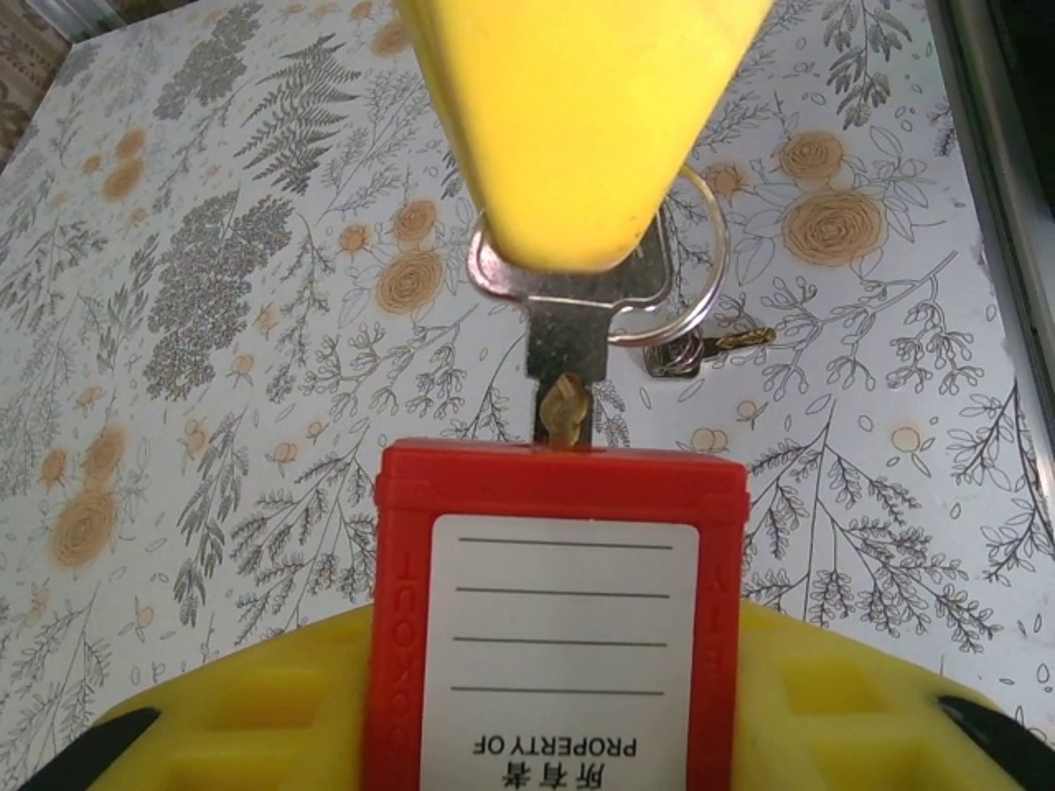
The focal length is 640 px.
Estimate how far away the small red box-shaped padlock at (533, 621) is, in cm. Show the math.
Actual size: about 3.6 cm
Opposite edges: (375, 614), (736, 630)
Size in pixels = sqrt((736 - 375)^2 + (630 - 614)^2) = 361 px
Depth = focal length * actual size / size in pixels = 640 * 3.6 / 361 = 6.4 cm
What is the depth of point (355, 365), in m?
0.325
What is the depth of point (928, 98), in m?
0.278
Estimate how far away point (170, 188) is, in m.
0.457
